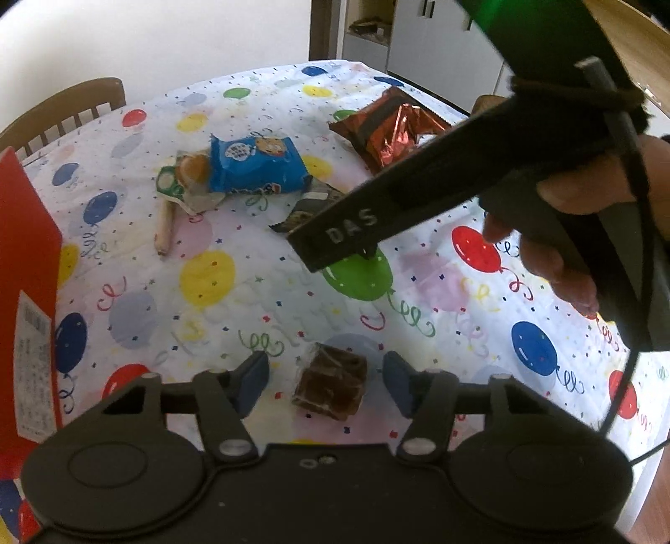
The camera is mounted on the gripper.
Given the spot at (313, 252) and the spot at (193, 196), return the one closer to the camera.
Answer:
It looks like the spot at (313, 252) is nearer.
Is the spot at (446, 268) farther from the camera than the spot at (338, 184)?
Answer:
No
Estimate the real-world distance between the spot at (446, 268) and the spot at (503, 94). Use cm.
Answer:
~190.8 centimeters
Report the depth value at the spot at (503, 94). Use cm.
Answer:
Its depth is about 139.8 centimeters.
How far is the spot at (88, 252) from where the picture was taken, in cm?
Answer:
It's 19.5 centimeters away.
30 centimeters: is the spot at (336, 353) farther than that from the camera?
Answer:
No
